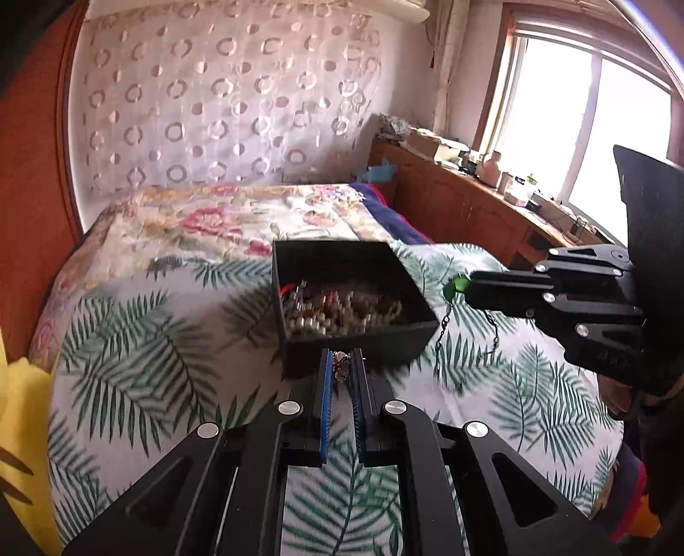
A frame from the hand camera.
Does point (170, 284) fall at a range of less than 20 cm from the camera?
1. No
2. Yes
1
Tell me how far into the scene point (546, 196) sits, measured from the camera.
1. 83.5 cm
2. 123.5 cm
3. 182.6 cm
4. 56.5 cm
2
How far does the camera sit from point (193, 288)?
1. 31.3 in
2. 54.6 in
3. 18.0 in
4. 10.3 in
4
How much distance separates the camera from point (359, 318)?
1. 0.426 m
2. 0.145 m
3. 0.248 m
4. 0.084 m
3
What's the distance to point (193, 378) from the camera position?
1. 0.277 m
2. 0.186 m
2
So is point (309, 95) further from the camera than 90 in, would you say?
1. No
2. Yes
1
